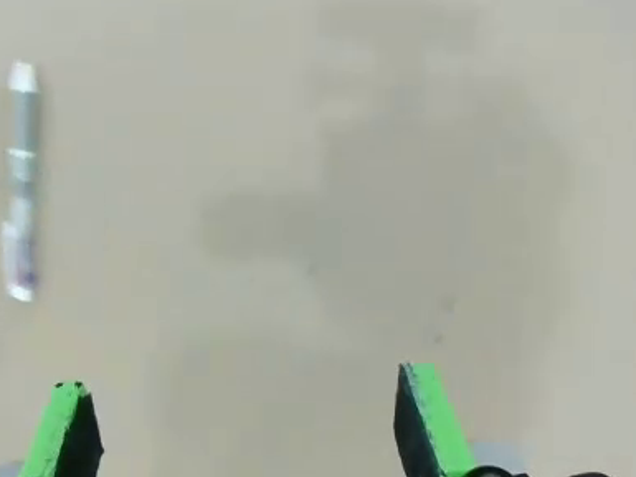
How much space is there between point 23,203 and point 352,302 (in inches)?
7.80

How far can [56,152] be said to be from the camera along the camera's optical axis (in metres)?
0.318

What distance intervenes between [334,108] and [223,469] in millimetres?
232

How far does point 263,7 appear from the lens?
0.297 m

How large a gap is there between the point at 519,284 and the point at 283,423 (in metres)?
0.161

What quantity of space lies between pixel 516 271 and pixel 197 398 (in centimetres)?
20.1

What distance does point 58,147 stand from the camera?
0.317 m

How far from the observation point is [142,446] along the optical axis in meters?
0.359

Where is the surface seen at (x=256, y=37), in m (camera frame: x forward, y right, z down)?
(0.300, -0.030, -0.105)

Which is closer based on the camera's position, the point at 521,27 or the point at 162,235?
the point at 521,27

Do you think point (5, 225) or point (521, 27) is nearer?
point (521, 27)

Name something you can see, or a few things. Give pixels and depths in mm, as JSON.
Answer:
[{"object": "silver pen", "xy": [18, 179], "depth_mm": 314}]

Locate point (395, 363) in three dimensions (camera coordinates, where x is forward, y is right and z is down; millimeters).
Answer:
(338, 46, 71)

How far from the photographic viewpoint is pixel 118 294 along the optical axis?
335 millimetres

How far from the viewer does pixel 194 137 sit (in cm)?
31.3

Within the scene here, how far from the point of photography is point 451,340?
33.3 centimetres

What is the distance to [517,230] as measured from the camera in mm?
317

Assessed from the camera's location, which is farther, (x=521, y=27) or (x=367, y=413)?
(x=367, y=413)
